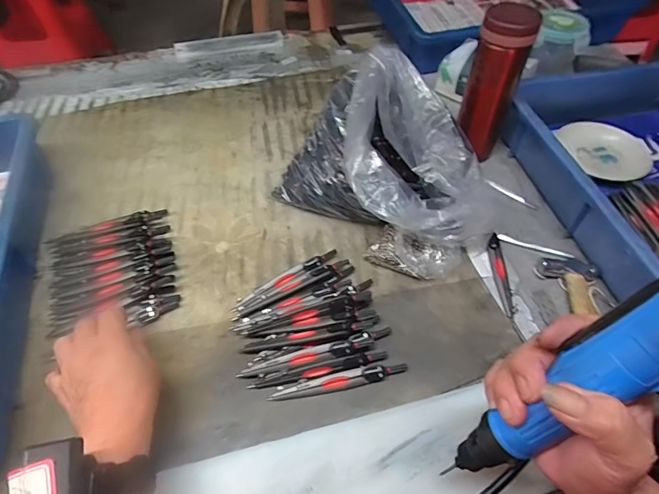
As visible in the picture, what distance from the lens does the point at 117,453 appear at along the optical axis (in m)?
0.276

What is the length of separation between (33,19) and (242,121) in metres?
1.653

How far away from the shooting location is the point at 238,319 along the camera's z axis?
41.3 cm

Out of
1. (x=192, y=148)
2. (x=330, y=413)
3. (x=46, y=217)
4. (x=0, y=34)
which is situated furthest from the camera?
(x=0, y=34)

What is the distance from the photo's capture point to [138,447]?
286 mm

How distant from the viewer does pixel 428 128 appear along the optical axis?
453mm

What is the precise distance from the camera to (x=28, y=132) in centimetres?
49.4

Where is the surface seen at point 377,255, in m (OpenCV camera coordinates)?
(0.055, 0.010, 0.459)

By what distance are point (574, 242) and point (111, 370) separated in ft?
1.657

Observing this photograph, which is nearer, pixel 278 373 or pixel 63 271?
pixel 278 373

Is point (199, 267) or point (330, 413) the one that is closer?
point (330, 413)

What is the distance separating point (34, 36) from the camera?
168.2cm

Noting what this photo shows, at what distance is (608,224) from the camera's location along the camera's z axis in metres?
0.409

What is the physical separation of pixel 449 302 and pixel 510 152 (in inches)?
11.00

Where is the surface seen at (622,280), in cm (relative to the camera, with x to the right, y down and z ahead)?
(30.5, 3.5, 41.5)

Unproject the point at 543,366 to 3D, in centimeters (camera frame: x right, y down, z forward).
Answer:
(12.3, 6.9, 23.0)

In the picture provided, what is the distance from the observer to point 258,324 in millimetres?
398

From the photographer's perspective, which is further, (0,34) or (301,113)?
(0,34)

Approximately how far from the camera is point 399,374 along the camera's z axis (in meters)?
0.380

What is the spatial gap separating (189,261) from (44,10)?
1819 mm

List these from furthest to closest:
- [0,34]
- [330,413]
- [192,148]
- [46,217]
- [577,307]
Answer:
[0,34] → [192,148] → [46,217] → [577,307] → [330,413]

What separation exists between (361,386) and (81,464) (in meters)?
0.225

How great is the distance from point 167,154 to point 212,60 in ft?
0.837
